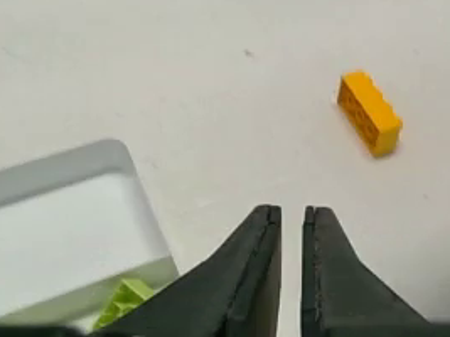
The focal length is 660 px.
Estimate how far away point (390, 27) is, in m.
0.62
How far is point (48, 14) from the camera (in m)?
0.58
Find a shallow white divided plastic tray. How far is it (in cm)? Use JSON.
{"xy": [31, 241], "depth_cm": 44.4}
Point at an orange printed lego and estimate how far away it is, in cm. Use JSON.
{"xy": [359, 98], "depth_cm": 51.7}
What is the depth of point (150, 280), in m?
0.10
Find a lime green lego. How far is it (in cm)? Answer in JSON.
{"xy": [132, 292], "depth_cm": 9.3}
